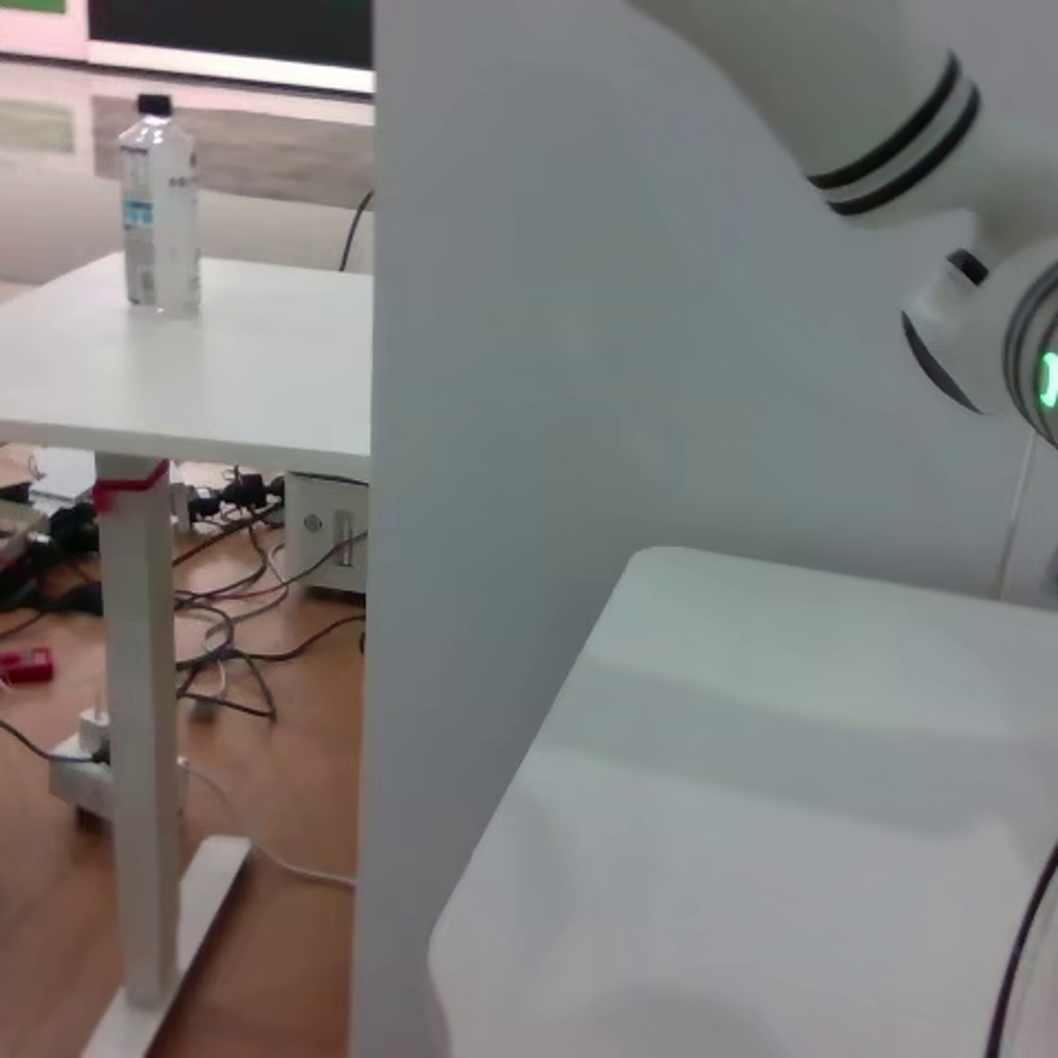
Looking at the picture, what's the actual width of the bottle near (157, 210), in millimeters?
54 mm

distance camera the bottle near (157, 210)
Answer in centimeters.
99.6 cm

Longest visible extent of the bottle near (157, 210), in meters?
0.167 m

